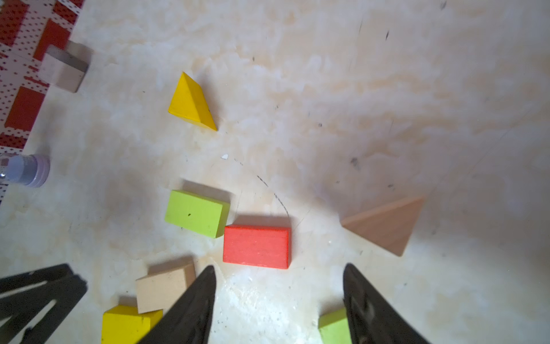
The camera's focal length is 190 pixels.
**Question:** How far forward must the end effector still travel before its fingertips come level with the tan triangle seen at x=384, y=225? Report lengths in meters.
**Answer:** 0.036

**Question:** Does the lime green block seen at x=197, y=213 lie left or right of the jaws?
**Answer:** left

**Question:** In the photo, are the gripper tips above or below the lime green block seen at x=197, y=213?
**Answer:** below

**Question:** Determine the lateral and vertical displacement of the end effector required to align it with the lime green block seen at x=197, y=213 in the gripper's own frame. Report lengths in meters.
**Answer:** 0.073 left / 0.024 down

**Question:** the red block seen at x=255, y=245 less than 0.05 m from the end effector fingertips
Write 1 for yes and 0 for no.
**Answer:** 0

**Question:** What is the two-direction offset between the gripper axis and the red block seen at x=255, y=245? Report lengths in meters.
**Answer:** 0.018 left / 0.037 down

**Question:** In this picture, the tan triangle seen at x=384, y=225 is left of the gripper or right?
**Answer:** right

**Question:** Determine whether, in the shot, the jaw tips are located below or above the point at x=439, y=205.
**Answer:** below

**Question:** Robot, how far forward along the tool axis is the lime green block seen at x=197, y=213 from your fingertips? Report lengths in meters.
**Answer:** 0.078

